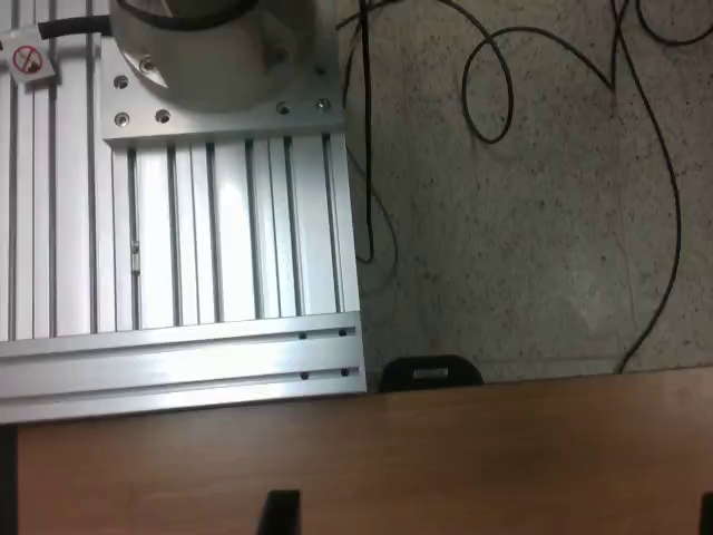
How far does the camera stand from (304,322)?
1.631 ft

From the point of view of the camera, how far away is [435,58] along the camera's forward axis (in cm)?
137.2

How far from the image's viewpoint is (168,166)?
0.528m

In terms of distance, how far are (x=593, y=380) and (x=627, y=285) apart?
0.808 meters

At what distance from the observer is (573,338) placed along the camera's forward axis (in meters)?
1.265

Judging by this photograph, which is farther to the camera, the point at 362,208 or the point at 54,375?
the point at 362,208

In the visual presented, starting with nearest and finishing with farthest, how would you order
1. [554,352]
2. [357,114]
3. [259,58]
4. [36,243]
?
[259,58] < [36,243] < [554,352] < [357,114]

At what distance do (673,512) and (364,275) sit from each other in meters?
0.806

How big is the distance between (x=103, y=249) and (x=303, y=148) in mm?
169

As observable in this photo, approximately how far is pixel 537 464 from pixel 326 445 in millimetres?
166

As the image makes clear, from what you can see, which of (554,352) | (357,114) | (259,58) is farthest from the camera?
(357,114)

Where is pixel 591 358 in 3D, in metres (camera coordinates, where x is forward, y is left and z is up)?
(1.259, -0.433, -0.163)

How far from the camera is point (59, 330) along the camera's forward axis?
502 mm

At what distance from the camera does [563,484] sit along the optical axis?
1.759 ft

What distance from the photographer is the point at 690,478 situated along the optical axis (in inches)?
21.11

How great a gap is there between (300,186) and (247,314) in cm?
10.7

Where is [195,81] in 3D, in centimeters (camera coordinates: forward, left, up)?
(47.9, 11.2, 13.1)

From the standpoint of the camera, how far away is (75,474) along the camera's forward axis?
1.771 feet

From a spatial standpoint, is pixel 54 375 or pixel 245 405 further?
pixel 245 405

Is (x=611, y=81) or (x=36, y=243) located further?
(x=611, y=81)

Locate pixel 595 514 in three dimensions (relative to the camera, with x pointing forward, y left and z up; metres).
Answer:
(0.532, -0.186, -0.189)

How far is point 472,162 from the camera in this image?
133.1 cm

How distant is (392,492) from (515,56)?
1066 millimetres
